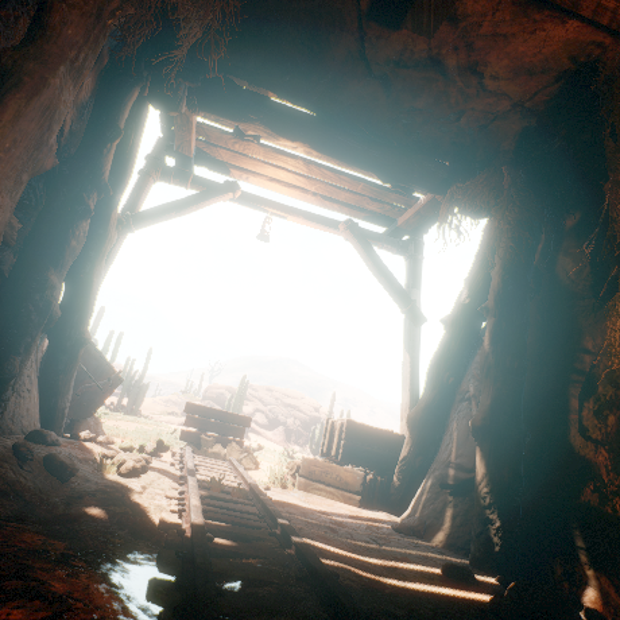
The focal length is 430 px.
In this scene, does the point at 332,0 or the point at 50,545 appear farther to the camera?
the point at 332,0

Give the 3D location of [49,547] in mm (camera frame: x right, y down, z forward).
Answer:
(-1218, 1097, 2012)

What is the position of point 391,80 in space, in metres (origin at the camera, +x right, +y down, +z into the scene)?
(0.80, -2.30, 4.21)

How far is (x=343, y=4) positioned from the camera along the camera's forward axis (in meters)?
3.56

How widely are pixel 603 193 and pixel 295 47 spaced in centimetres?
324

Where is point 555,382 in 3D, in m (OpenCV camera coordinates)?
(2.42, 0.69, 4.45)

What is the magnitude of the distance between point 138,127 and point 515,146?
4.14 meters

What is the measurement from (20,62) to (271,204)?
17.8ft

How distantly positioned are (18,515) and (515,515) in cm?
404

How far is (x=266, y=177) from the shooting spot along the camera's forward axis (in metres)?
6.93

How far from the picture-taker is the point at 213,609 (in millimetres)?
1741

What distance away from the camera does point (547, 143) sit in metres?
4.50

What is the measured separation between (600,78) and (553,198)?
4.08 feet

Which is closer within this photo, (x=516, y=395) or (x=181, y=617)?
(x=181, y=617)

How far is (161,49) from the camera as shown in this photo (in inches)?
163

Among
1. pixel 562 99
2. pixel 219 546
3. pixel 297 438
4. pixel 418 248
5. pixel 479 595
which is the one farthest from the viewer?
pixel 297 438

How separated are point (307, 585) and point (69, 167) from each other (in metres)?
3.75

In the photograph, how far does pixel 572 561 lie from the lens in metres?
3.96

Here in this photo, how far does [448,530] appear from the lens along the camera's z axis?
189 inches

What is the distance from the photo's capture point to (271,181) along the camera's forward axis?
6.97 meters

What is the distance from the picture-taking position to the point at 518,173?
15.3ft

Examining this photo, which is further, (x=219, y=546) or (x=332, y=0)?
(x=332, y=0)

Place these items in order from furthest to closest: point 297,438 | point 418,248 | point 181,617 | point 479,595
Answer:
point 297,438
point 418,248
point 479,595
point 181,617
